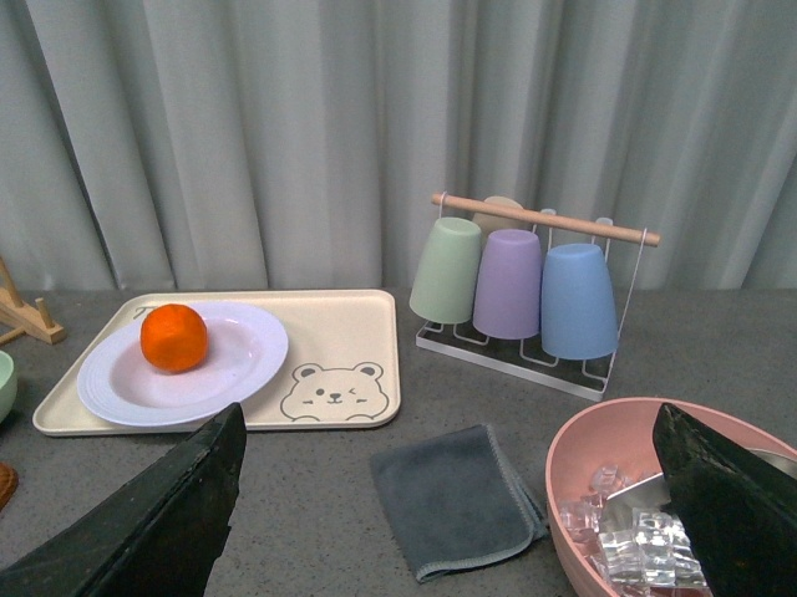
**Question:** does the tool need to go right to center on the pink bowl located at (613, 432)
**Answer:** yes

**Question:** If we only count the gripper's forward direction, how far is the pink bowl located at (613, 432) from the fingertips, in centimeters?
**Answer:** 22.4 centimeters

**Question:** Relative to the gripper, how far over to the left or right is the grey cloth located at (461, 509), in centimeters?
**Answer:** right: 4.4 centimeters

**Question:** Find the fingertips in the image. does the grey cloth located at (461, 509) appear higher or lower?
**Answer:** lower

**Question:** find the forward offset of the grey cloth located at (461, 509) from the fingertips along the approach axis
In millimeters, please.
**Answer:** 199 millimeters

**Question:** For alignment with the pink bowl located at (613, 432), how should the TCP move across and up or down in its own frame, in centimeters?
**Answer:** right: 16.7 centimeters, down: 22.5 centimeters

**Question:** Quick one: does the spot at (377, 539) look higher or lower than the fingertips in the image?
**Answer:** lower

